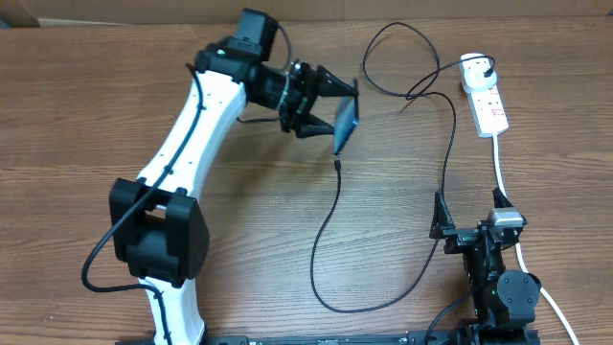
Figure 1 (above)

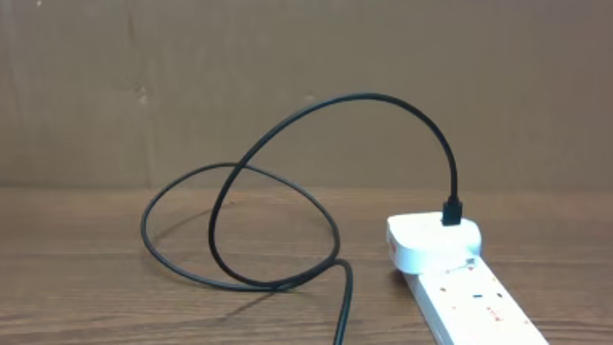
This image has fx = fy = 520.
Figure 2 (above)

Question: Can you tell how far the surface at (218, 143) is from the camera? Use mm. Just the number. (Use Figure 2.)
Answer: 614

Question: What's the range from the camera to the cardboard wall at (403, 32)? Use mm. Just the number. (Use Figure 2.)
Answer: 570

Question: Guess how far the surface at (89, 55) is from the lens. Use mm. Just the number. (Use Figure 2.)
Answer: 574

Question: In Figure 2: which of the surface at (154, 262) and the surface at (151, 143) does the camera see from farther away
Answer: surface at (151, 143)

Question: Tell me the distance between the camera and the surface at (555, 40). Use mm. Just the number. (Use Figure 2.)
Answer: 574

